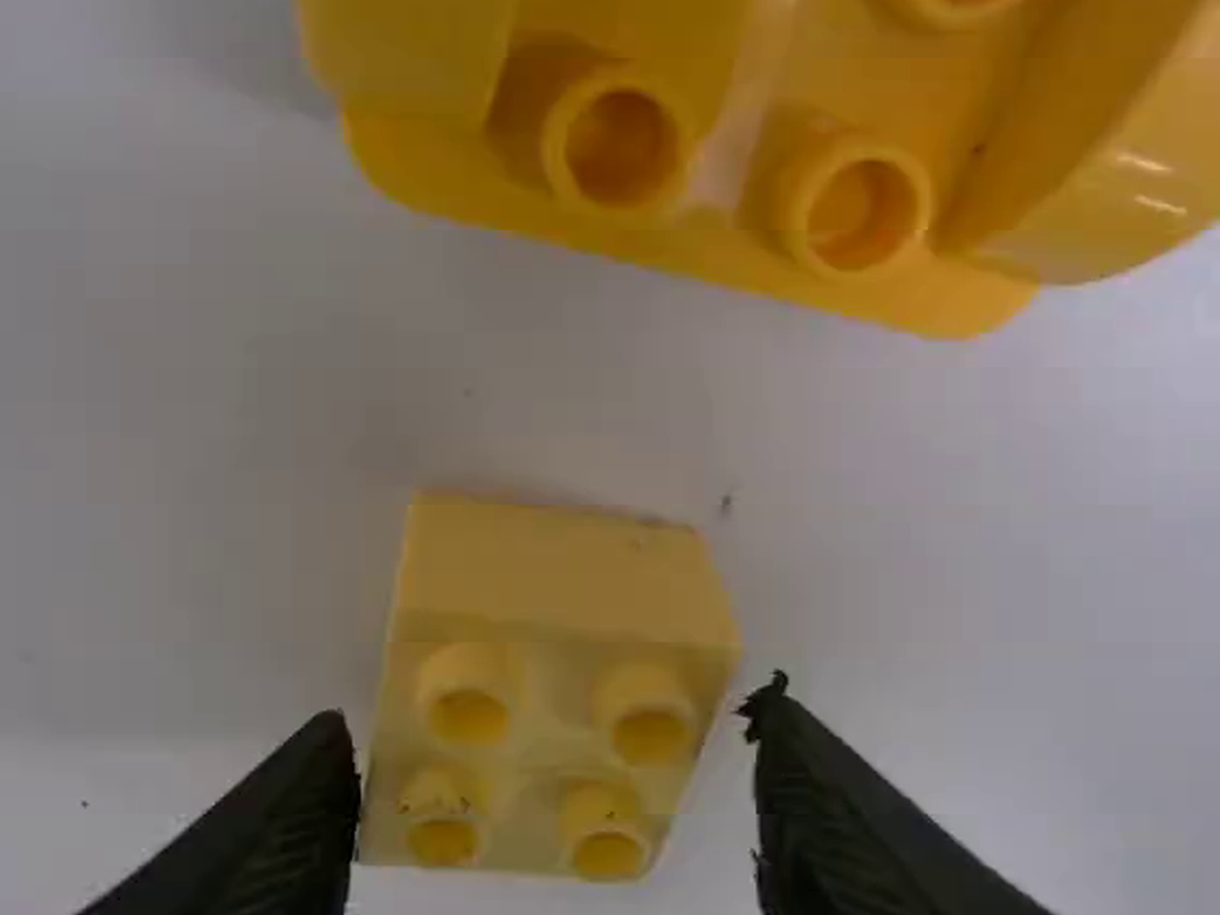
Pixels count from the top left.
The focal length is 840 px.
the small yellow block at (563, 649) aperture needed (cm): 3.2
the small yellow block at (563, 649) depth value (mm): 78
